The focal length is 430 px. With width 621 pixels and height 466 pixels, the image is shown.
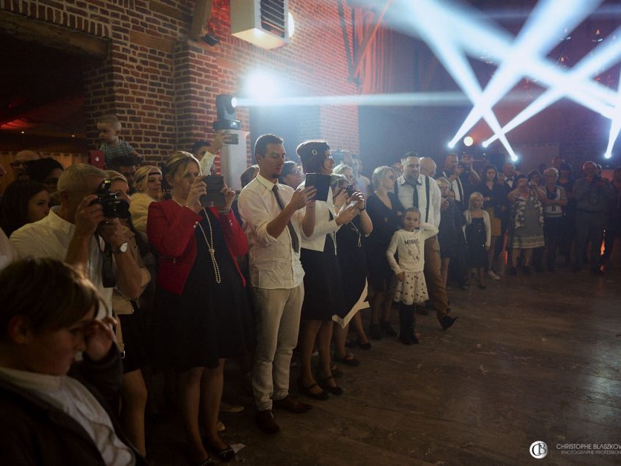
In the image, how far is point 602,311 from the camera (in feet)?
16.2

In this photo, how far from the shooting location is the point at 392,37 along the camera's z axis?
1059cm

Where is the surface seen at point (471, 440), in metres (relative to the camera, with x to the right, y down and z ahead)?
(0.94, 1.21, 2.55)

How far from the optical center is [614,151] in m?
11.4

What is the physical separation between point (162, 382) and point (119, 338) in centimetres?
176

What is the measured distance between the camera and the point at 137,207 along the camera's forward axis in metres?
2.71

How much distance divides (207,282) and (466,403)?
196cm

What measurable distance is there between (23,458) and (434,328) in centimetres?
416

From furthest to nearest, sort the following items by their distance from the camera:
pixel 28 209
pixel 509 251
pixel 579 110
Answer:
pixel 579 110
pixel 509 251
pixel 28 209

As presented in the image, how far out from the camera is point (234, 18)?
5.45 metres

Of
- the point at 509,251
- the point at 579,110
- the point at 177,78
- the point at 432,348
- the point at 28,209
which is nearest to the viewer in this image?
the point at 28,209

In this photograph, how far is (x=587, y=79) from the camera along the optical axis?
11875mm

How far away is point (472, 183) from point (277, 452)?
567 cm

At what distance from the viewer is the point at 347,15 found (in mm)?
8212

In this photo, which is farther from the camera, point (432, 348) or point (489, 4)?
point (489, 4)

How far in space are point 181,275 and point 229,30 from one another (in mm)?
4356

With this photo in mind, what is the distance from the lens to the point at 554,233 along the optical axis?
23.5ft

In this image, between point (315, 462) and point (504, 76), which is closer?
point (315, 462)

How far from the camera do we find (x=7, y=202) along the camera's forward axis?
91.6 inches

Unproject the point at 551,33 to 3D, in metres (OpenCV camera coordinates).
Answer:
(6.43, -5.32, 11.76)

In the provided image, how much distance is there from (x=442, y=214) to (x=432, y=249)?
1203 mm

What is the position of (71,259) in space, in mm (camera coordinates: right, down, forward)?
(-848, 95, 1511)
